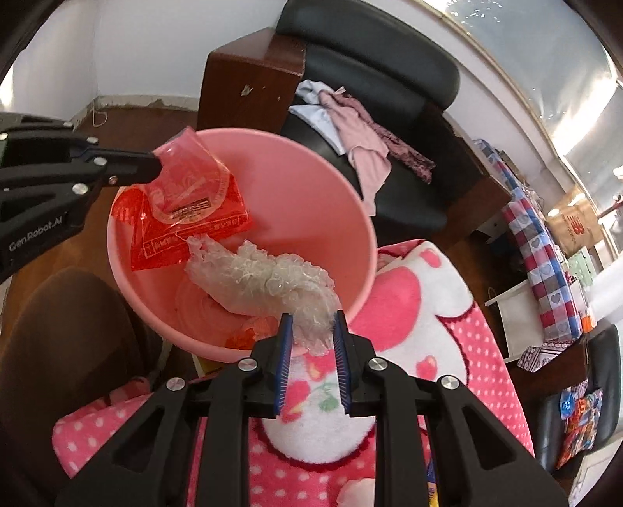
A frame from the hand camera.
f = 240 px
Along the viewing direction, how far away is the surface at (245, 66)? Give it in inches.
12.2 inches.
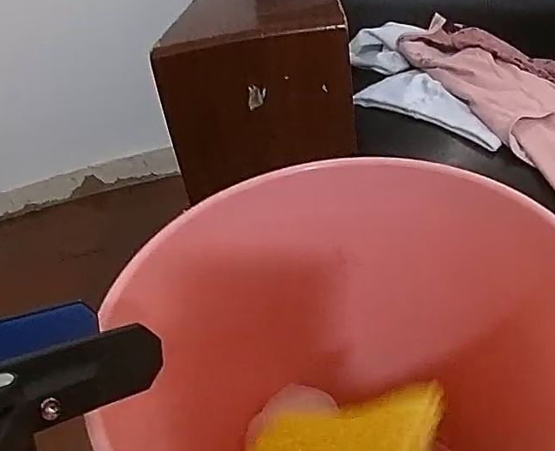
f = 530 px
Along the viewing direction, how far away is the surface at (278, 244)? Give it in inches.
11.9 inches.
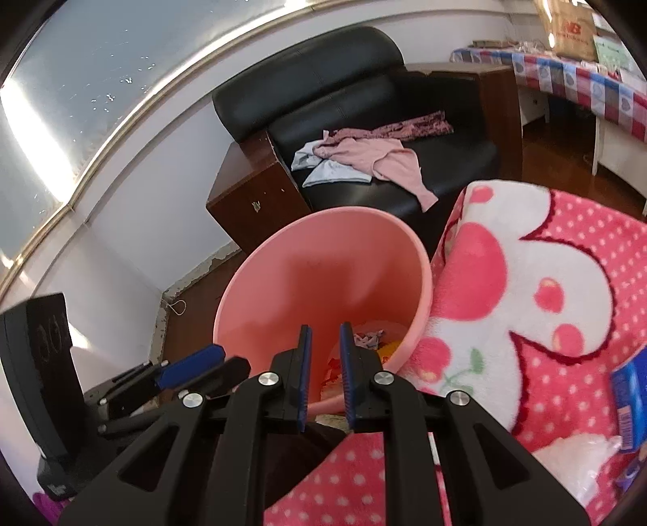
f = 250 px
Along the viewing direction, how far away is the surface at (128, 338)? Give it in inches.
39.8 inches.
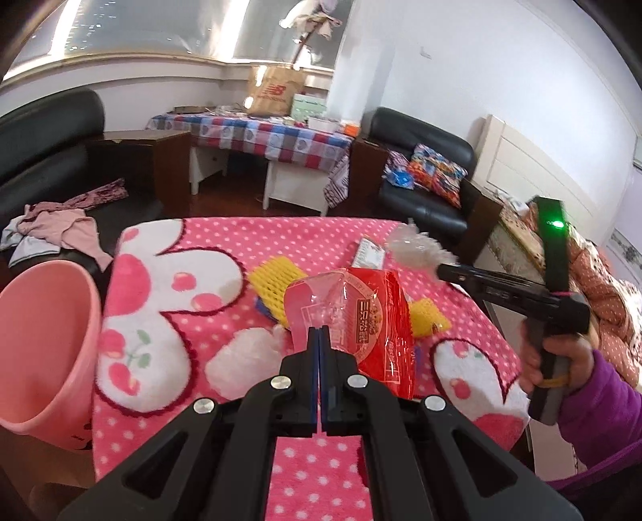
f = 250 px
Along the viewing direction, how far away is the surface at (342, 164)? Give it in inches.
45.4 inches.
